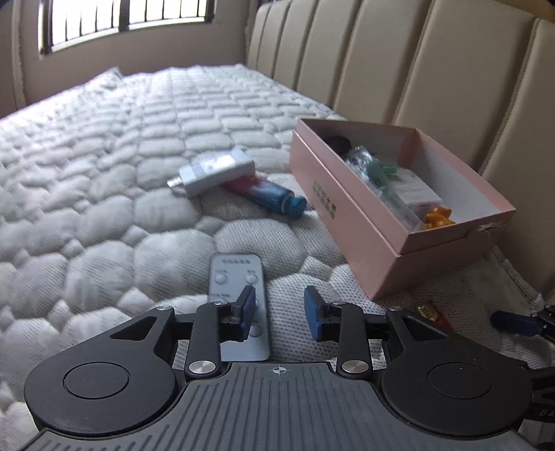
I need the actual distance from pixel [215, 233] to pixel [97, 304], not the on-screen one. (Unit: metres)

Around 0.121 metres.

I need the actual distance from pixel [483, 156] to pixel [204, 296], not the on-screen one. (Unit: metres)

Around 0.379 metres.

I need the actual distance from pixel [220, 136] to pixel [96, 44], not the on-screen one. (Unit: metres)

Around 1.918 metres.

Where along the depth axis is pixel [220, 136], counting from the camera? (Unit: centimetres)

Around 38.7 centimetres.

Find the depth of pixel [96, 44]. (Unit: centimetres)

It's roughly 118.3 centimetres from the lens.

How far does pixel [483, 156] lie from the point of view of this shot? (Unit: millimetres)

Around 266 millimetres.

